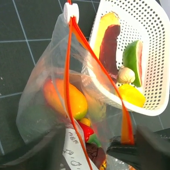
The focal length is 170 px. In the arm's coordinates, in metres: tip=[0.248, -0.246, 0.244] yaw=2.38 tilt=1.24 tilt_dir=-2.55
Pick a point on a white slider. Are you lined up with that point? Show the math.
White slider: at (71, 10)
Where the gripper would land if lowered straight down: (39, 145)
Error right in the picture ≈ -0.043 m (measured in the arm's xy plane; from this camera angle, the point appears right of the landing spot)
Error up in the picture ≈ 0.082 m
Picture right, in the arm's axes = (cos(yaw), sin(yaw)) = (cos(2.38), sin(2.38)) = (-0.724, 0.690)
Picture up, in the arm's axes = (-sin(yaw), cos(yaw)) = (-0.690, -0.724)
Move = error right × picture right + error up × picture up = -0.043 × (-0.724, 0.690) + 0.082 × (-0.690, -0.724) = (-0.025, -0.089) m
Goal = tip + move = (0.248, -0.246) + (-0.025, -0.089) = (0.223, -0.335) m
Distance to move = √((-0.025)² + (-0.089)²) = 0.092 m
Lined up (within 0.02 m)? 0.092 ≥ 0.02, so no
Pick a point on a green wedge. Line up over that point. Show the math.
Green wedge: at (131, 57)
Where the gripper would land if lowered straight down: (39, 145)
Error right in the picture ≈ 0.209 m
Error up in the picture ≈ 0.240 m
Picture right, in the arm's axes = (cos(yaw), sin(yaw)) = (cos(2.38), sin(2.38)) = (-0.724, 0.690)
Picture up, in the arm's axes = (-sin(yaw), cos(yaw)) = (-0.690, -0.724)
Move = error right × picture right + error up × picture up = 0.209 × (-0.724, 0.690) + 0.240 × (-0.690, -0.724) = (-0.317, -0.030) m
Goal = tip + move = (0.248, -0.246) + (-0.317, -0.030) = (-0.069, -0.276) m
Distance to move = √((-0.317)² + (-0.030)²) = 0.318 m
Lined up to begin with (within 0.02 m)? 0.318 ≥ 0.02, so no
